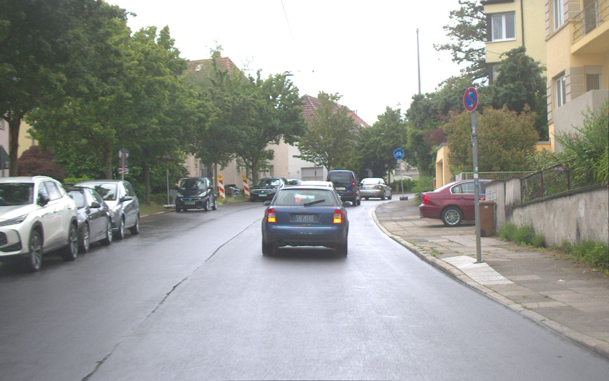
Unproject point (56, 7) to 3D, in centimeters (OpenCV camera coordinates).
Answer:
(-505, -365, 2227)

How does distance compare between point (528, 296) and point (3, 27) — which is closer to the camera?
point (528, 296)

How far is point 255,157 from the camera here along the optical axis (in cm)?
7203

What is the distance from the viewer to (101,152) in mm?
50042

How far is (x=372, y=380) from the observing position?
8216 mm

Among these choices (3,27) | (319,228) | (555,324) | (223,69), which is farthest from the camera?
(223,69)

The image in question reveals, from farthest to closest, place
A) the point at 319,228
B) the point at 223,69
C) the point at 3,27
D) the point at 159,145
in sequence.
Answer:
the point at 223,69
the point at 159,145
the point at 3,27
the point at 319,228

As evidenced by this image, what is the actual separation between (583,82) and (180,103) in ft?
67.4

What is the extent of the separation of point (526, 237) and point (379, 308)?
35.7 feet

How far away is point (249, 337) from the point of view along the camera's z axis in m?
10.4

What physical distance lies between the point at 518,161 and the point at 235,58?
148 ft

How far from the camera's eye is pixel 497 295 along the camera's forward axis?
1470 cm

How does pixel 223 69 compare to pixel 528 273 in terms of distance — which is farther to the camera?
pixel 223 69

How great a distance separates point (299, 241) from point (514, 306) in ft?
25.4

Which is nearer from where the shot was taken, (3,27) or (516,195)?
(3,27)

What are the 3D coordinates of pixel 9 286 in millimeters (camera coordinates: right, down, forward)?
(-4325, 1465, 16045)

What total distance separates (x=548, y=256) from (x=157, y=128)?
98.1 ft

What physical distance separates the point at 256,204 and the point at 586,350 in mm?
57788

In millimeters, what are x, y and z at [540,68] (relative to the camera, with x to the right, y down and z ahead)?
(11485, -5655, 52325)

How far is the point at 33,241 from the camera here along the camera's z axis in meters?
18.2

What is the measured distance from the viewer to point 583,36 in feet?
118

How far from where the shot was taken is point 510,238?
982 inches

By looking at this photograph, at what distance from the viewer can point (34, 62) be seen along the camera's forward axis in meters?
23.5
